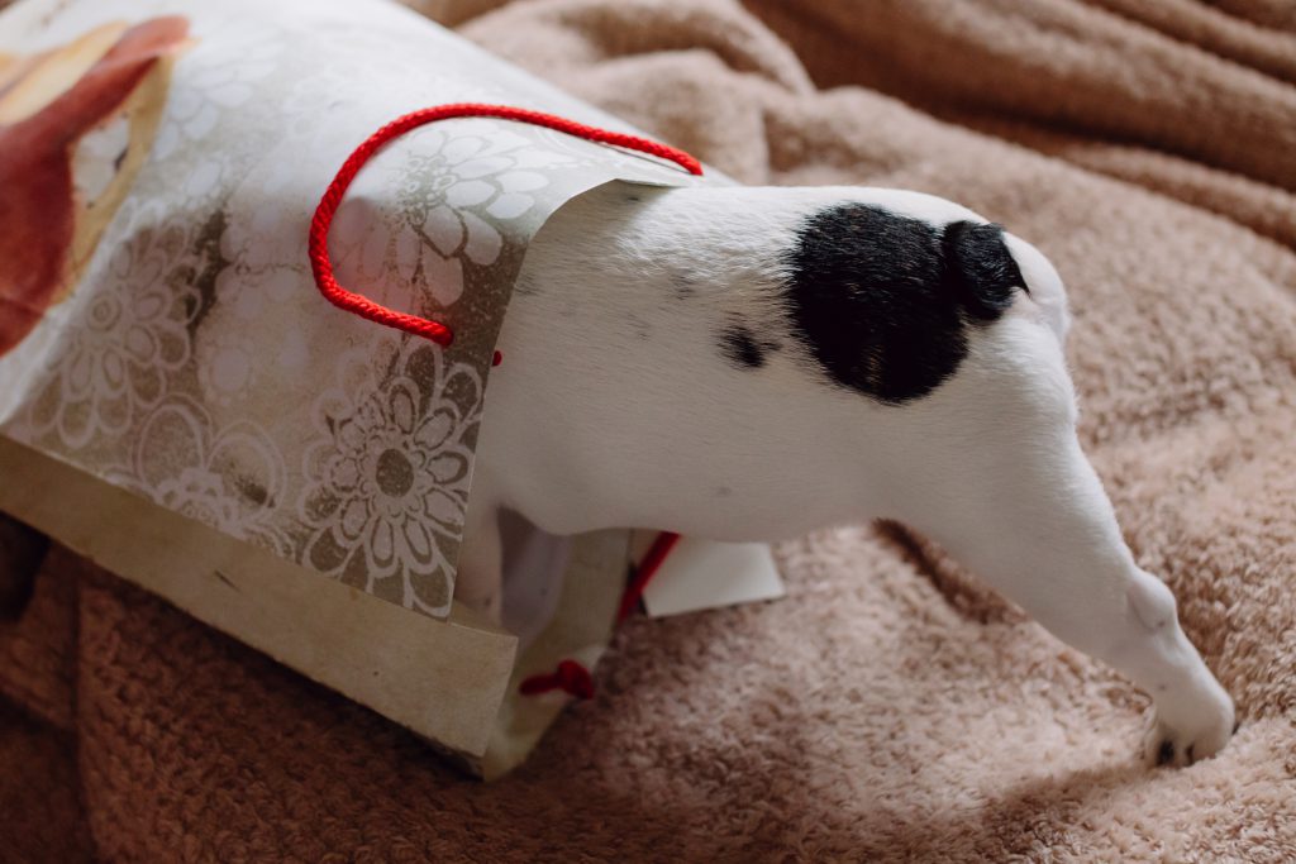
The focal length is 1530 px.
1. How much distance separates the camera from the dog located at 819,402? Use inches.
16.6
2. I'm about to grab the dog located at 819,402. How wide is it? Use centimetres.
10.4
